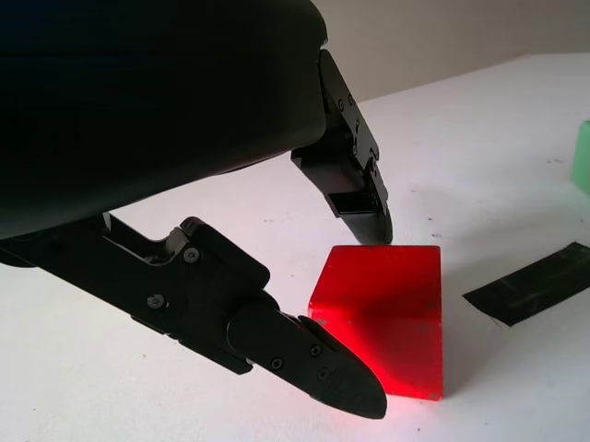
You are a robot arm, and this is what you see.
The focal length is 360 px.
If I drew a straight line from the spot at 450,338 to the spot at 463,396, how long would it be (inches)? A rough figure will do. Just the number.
1
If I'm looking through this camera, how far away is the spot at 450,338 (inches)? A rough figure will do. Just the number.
6
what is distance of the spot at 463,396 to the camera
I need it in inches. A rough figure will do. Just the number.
5
